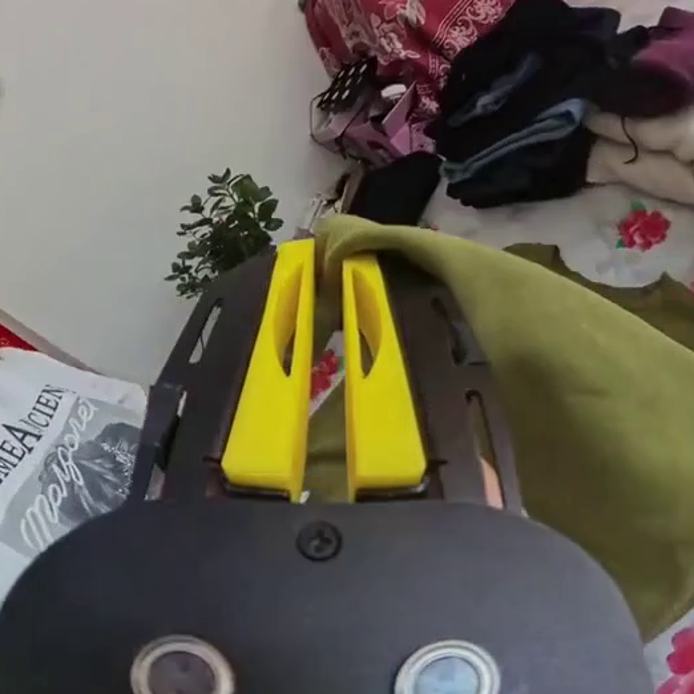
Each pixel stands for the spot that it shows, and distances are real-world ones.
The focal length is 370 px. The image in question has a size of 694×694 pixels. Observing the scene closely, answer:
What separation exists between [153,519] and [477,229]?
749mm

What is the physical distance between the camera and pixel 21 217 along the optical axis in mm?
945

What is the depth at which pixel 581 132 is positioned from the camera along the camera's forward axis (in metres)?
0.453

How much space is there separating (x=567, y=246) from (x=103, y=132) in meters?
1.370

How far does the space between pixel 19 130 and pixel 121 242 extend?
0.577 meters

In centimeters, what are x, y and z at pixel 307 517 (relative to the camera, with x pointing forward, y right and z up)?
(5.5, -0.5, -2.6)

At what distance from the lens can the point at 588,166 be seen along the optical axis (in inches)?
19.33

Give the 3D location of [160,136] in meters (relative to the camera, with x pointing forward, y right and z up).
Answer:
(1.014, -0.640, 0.694)

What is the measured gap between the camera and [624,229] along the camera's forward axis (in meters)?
0.442

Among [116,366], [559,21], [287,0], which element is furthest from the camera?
[116,366]

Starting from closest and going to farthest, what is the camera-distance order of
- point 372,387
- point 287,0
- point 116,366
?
point 372,387 < point 287,0 < point 116,366

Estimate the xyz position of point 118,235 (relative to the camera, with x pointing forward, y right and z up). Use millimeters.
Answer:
(1114, -811, 360)

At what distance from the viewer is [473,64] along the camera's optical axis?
48.0 centimetres

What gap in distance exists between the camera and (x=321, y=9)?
2.862ft

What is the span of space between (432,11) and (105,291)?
143.8 centimetres

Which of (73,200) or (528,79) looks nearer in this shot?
(528,79)

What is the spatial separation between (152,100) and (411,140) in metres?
0.888

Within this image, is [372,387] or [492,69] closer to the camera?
[372,387]

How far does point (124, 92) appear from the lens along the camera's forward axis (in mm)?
897

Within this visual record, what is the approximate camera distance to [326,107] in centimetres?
106.3

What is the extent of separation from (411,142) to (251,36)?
0.719 m

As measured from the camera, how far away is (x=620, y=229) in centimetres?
44.9
